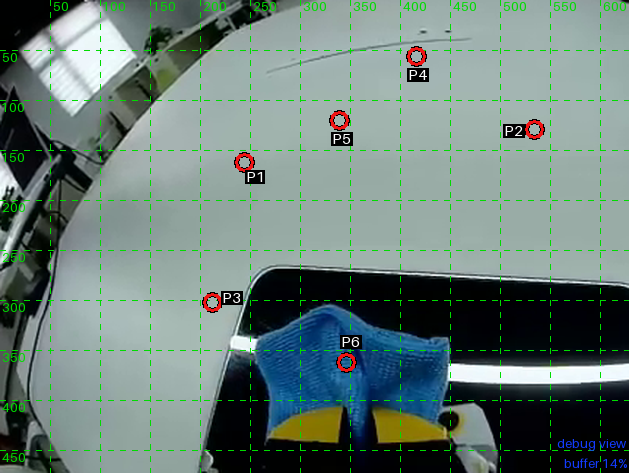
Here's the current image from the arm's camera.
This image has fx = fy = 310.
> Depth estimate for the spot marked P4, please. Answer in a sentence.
The spot marked P4 sits 0.31m from the camera.
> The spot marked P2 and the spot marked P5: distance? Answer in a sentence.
The vector from the spot marked P2 to the spot marked P5 has a length of 0.17m.
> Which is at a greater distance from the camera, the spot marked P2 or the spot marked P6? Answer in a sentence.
Of the spot marked P2 and the spot marked P6, the one with the larger depth is the spot marked P2.
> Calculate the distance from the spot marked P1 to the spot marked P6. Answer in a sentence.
As the crow flies, the spot marked P1 to the spot marked P6 is 0.24m.
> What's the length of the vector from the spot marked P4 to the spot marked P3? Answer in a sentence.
The direct distance between the spot marked P4 and the spot marked P3 works out to 0.34m.
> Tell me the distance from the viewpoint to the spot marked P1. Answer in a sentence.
The spot marked P1 sits 0.29m from the camera.
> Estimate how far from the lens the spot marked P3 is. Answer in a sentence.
The estimated depth of the spot marked P3 from the camera is 0.20m.
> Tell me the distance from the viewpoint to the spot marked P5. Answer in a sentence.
The spot marked P5 lies at roughly 0.27m from the camera.
